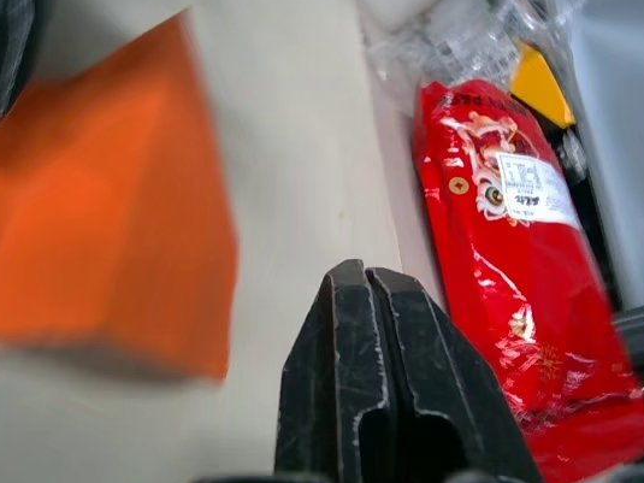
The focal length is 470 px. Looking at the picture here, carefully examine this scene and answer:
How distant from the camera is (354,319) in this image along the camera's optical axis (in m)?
0.068

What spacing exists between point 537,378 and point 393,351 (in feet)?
0.665

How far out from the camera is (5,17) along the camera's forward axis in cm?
11.4

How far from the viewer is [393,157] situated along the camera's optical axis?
30.8cm

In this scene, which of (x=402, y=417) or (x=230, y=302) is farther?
(x=230, y=302)

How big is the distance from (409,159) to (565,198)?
0.103 metres

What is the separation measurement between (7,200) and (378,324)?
0.107 m

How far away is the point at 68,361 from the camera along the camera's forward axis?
0.399 ft

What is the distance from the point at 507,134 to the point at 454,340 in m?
0.258

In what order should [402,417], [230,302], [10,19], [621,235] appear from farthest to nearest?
[621,235], [230,302], [10,19], [402,417]

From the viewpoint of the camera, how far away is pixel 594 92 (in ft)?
2.058

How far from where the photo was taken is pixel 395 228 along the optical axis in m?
0.275

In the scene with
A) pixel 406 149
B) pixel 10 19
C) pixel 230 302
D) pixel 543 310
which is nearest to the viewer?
pixel 10 19

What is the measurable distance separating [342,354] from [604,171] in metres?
0.643

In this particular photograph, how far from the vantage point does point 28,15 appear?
11.7cm

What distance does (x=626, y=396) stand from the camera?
0.245 m

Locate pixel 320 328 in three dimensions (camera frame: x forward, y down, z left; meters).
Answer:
(0.069, 0.012, 0.000)

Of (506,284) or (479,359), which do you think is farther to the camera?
(506,284)

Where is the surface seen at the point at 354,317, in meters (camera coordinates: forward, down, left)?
(0.069, 0.011, -0.005)

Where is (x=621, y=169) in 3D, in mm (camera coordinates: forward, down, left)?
(575, -91, -378)

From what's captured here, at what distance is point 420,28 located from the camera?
37.4 cm

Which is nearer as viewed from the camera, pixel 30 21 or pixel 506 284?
pixel 30 21

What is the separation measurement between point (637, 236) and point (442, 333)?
0.586m
